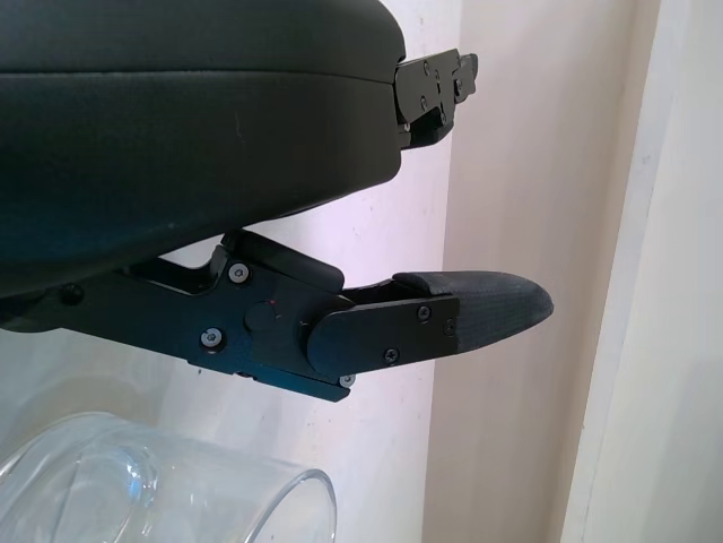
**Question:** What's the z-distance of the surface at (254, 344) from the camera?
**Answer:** Approx. 9.4 centimetres.

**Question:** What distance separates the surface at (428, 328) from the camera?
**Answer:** Approx. 10.1 centimetres.

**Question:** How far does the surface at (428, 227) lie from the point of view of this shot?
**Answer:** Approx. 46.6 centimetres.

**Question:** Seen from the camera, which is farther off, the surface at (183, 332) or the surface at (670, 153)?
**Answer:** The surface at (670, 153).

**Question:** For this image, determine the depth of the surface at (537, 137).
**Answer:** Approx. 48.9 centimetres.

